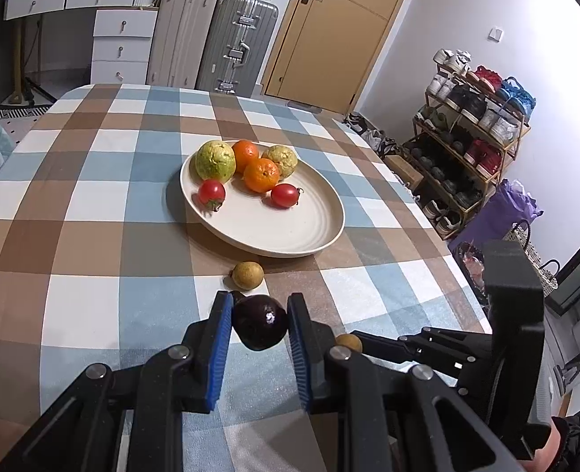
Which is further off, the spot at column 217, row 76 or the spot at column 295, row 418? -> The spot at column 217, row 76
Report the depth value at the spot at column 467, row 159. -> 1.46 m
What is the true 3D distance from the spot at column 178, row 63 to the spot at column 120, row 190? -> 1.55 m
